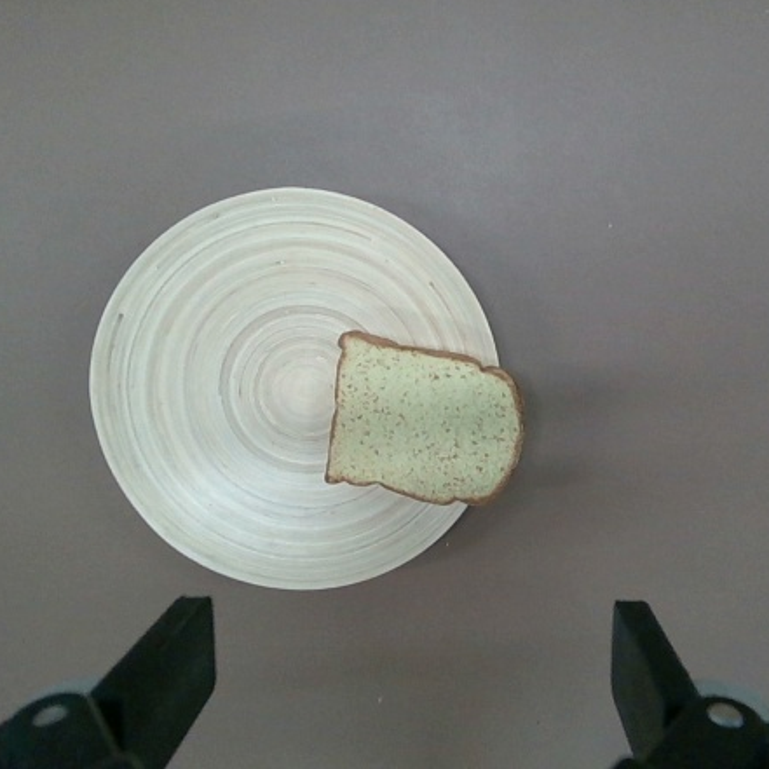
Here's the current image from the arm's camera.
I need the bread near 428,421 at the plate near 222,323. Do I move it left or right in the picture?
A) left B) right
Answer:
A)
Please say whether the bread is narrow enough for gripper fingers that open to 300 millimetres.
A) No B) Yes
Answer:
B)
